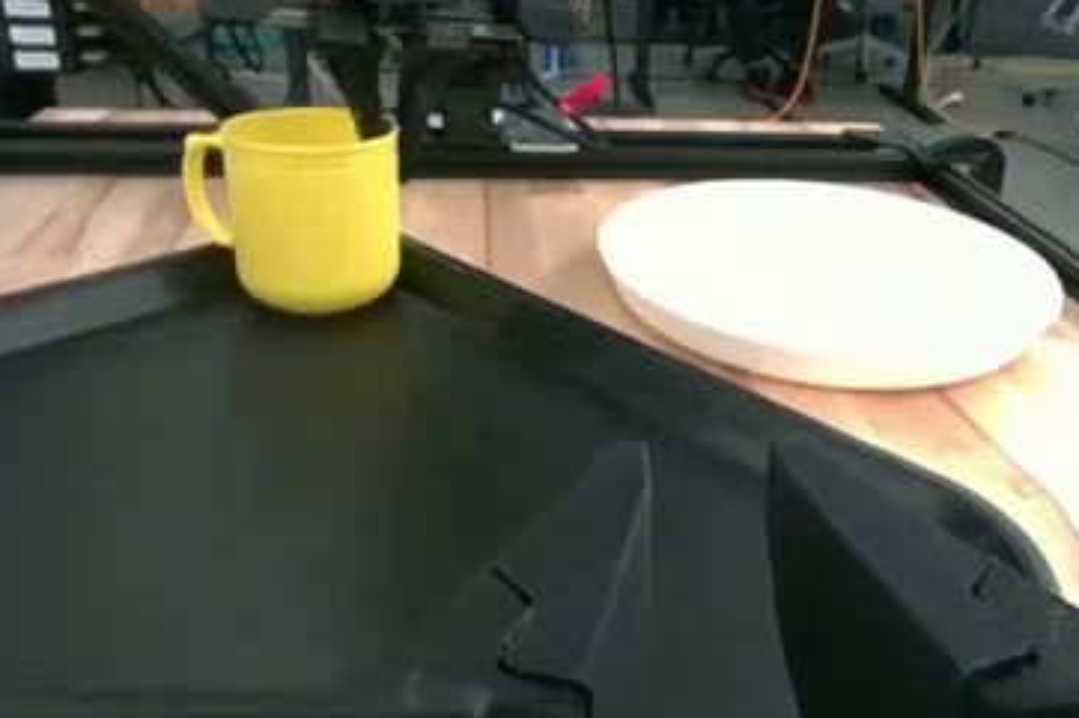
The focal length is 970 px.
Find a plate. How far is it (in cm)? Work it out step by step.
Location: (836, 287)
Opposite edges: (602, 260), (1059, 311)
Apparent size = sqrt((1059 - 602)^2 + (311 - 260)^2) = 460 px
True size ≈ 24.9 cm
Distance from the camera = focal length * true size / apparent size = 970 * 24.9 / 460 = 52.5 cm
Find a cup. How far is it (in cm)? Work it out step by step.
Location: (314, 233)
Opposite edges: (290, 108), (290, 311)
Apparent size = 311 - 108 = 203 px
True size ≈ 10.8 cm
Distance from the camera = focal length * true size / apparent size = 970 * 10.8 / 203 = 51.6 cm
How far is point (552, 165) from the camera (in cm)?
73.1
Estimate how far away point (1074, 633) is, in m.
0.064
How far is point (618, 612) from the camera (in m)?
0.075
